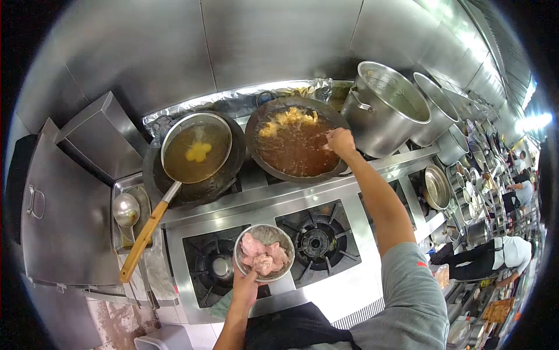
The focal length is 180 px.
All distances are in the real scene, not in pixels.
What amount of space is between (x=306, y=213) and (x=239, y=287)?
1.442 feet

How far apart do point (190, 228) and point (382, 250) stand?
2.250 ft

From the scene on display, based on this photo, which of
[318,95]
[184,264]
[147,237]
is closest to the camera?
[147,237]

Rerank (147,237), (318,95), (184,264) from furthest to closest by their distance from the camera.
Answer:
(318,95)
(184,264)
(147,237)

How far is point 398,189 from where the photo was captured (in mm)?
797

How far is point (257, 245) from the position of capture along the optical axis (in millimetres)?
486

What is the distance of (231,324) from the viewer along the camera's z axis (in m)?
0.32

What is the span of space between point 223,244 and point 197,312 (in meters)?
0.33

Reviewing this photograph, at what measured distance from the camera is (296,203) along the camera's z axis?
2.795ft

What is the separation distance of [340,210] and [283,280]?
38.2 cm

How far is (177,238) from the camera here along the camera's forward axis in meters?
0.64

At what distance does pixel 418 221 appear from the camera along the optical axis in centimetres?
75.6

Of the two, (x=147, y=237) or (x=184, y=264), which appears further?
(x=184, y=264)

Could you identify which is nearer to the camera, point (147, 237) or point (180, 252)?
point (147, 237)

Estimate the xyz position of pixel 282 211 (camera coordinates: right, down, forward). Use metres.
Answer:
(0.016, 0.135, 0.841)

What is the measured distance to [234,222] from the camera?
2.460 ft

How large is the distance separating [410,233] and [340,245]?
0.45 meters

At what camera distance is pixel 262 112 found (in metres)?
0.70

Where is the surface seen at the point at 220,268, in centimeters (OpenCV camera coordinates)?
(-24.5, 35.6, 65.9)

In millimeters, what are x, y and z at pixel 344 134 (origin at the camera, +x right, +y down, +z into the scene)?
(203, -149, 515)

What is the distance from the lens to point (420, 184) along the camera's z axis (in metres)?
0.82

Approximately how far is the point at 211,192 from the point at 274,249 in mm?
268
